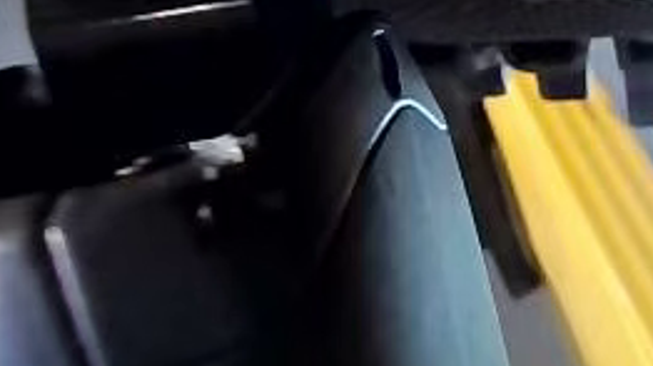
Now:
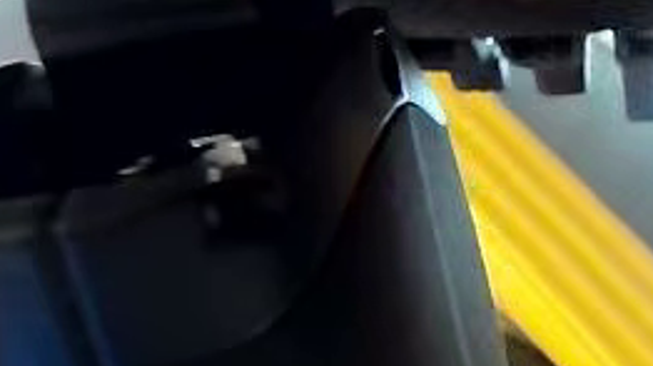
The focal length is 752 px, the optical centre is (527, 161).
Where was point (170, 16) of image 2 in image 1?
moved
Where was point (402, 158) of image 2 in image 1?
on the gripper
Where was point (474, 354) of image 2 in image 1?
on the gripper
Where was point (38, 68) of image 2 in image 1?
on the gripper
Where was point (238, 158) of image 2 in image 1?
on the gripper
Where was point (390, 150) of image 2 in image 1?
on the gripper
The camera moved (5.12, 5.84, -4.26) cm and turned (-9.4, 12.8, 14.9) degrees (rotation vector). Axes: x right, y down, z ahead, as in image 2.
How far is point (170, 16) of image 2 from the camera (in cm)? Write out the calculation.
Match in image 1: it moved, so can't triangulate
Depth by eye ≈ 5.8 cm
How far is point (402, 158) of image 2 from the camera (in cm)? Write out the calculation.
Match in image 1: it moves with the camera, so can't triangulate
Depth by eye ≈ 6.4 cm
